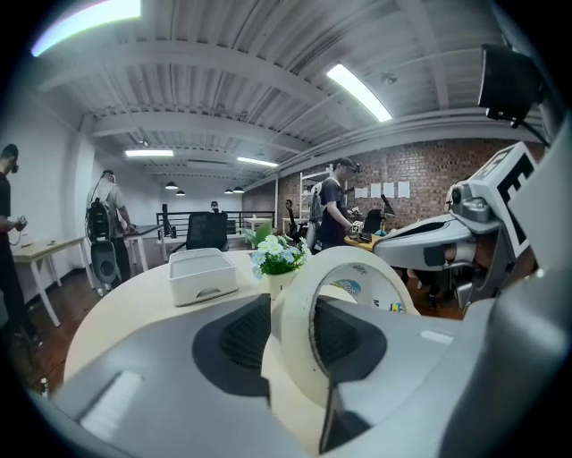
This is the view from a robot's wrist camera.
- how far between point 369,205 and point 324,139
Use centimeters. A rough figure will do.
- approximately 212 cm
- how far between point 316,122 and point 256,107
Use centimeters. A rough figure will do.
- approximately 129 cm
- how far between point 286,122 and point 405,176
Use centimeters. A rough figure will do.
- approximately 261 cm
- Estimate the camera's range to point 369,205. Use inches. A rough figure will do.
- approximately 97 in
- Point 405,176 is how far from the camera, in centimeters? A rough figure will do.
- approximately 183 cm
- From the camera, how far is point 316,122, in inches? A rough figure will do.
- approximately 96 in
